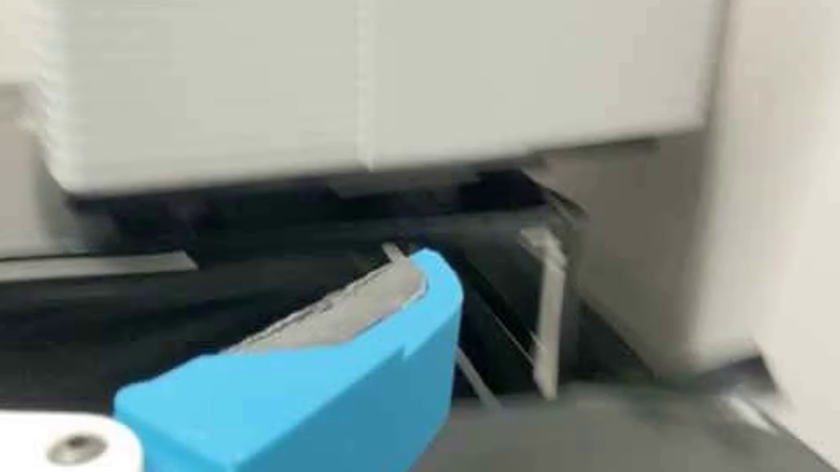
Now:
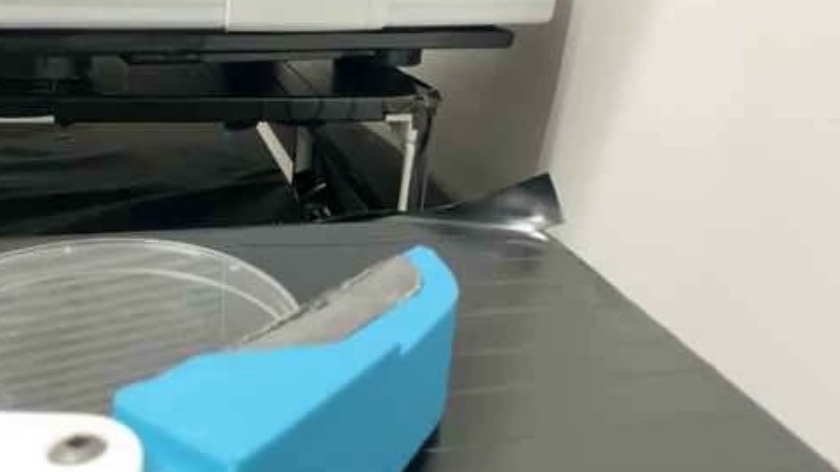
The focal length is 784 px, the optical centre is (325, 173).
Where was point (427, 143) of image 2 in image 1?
[576, 267]
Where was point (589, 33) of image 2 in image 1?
[746, 140]
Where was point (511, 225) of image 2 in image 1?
[723, 409]
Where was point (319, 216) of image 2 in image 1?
hidden
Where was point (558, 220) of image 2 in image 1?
[779, 403]
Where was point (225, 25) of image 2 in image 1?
[364, 164]
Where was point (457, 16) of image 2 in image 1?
[601, 133]
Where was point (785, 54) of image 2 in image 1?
out of view
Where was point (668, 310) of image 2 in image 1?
out of view
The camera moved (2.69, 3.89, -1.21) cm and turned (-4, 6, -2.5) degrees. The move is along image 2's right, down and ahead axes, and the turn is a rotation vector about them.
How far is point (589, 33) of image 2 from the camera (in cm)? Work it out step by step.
Match in image 1: (746, 140)
Lens distortion: small
With the camera's turn undone = (746, 140) rotated by (4, -6, 2.5) degrees = (649, 104)
Shift in y = 104 - 33 = 71 px
Pixels from centre = 104 - 173 = -69 px
Depth = (focal length × move down - pixels from centre × move ahead) / shift = (784 × 3.89 - (-69) × (-1.21)) / 71 = (3049.76 - 83.49) / 71 = 2966.27 / 71 = 41.8 cm
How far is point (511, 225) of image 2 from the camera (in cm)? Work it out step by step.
Match in image 1: (723, 409)
Lens distortion: small
With the camera's turn undone = (723, 409) rotated by (4, -6, 2.5) degrees = (610, 356)
Shift in y = 356 - 225 = 131 px
Pixels from centre = 356 - 173 = 183 px
Depth = (focal length × move down - pixels from centre × move ahead) / shift = (784 × 3.89 - 183 × (-1.21)) / 131 = (3049.76 - (-221.43)) / 131 = 3271.19 / 131 = 25.0 cm
